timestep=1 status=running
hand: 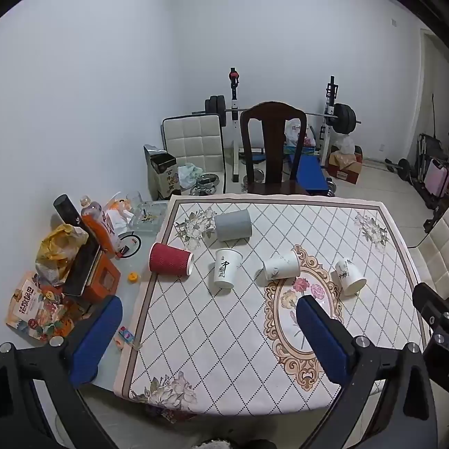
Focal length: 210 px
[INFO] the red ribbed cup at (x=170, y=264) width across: 7.7 cm
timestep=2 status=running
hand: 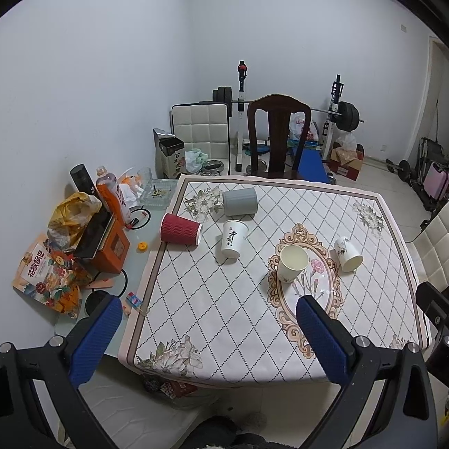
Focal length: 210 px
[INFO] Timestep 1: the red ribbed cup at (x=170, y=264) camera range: 54.0 cm
